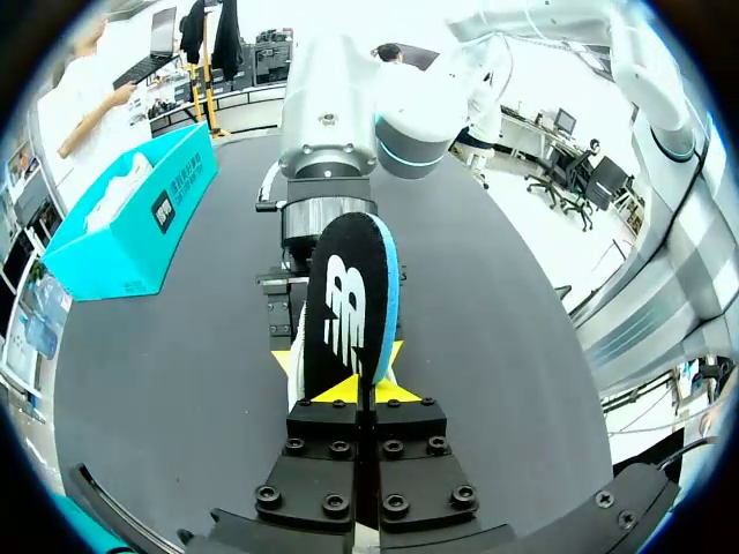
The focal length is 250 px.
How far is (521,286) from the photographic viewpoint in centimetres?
35.1

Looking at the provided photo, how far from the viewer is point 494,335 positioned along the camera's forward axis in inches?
11.52

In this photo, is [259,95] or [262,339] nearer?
[262,339]

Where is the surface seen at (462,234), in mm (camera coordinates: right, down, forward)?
(169, -85, 407)

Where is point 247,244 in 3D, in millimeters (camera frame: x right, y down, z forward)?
(-185, -60, 341)

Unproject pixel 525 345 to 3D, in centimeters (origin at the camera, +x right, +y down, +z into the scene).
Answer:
(22.4, 8.9, 28.6)

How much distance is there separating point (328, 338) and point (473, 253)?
337mm

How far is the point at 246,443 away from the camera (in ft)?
0.611

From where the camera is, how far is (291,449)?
62 mm

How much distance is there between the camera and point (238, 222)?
0.368 metres

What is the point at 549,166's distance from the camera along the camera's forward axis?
2.037 metres

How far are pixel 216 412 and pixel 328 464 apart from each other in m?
0.223

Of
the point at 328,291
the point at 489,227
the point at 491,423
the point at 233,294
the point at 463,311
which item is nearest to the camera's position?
the point at 328,291

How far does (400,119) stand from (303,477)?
28.8cm

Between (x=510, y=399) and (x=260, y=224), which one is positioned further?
(x=260, y=224)

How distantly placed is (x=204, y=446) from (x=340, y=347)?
0.729 feet

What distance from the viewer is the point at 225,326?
0.854ft

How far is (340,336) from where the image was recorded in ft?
0.373

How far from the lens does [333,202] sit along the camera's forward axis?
5.74 inches

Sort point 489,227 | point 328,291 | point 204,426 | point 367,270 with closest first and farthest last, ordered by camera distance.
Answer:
point 367,270 → point 328,291 → point 204,426 → point 489,227

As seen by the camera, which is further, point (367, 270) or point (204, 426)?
point (204, 426)

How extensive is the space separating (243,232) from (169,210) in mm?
145

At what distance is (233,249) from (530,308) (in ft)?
1.552
